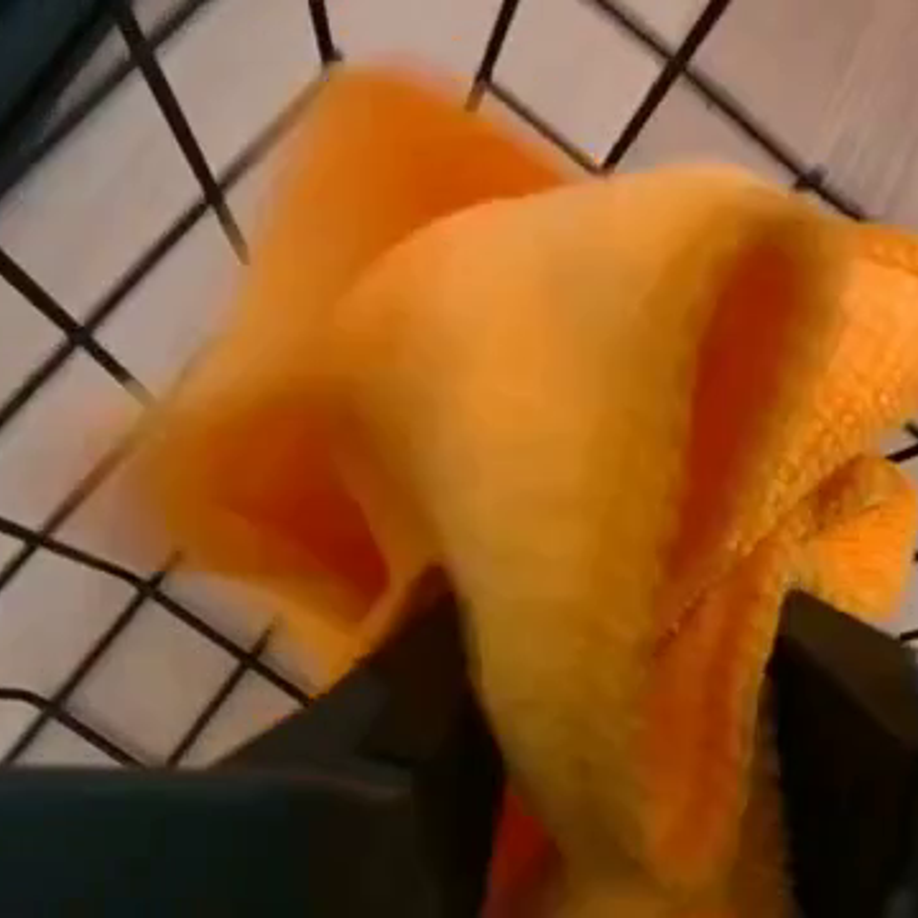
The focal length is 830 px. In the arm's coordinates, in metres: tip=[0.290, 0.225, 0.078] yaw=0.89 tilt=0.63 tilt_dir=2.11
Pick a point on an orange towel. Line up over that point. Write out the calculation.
Orange towel: pixel (552, 383)
Where the gripper would land: (500, 634)
Gap right in the image ≈ -0.018 m, ignoring height (the point only appears right of the landing spot because of the viewpoint)
Gap up in the image ≈ 0.019 m
Image right, in the arm's axes = (cos(yaw), sin(yaw)) = (cos(0.89), sin(0.89)) = (0.629, 0.777)
Image up, in the arm's axes = (-sin(yaw), cos(yaw)) = (-0.777, 0.629)
Move = gap right * image right + gap up * image up = -0.018 * (0.629, 0.777) + 0.019 * (-0.777, 0.629) = (-0.026, -0.002) m
New position = tip + move = (0.290, 0.225) + (-0.026, -0.002) = (0.264, 0.223) m
Distance to move = sqrt((-0.026)^2 + (-0.002)^2) = 0.026 m
Lined up before moving (within 0.02 m)? 0.026 >= 0.02, so no
